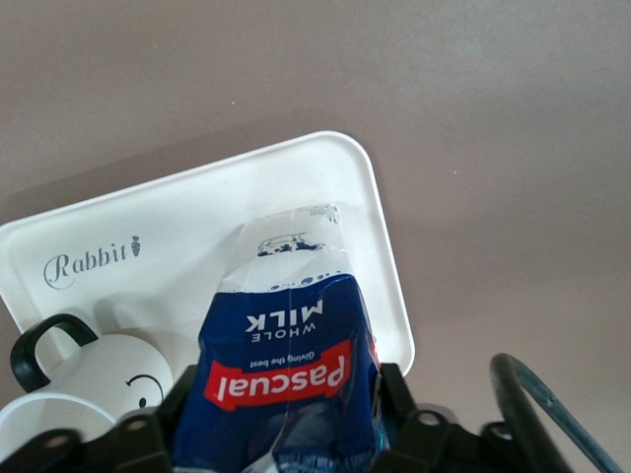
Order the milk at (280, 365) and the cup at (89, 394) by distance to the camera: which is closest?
milk
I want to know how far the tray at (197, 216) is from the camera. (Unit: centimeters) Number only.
29.2
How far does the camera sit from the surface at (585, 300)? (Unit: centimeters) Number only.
32.2
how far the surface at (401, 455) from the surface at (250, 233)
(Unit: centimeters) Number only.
17.6
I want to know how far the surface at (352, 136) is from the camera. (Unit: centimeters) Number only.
28.4
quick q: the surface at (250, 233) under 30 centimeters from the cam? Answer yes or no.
Yes.
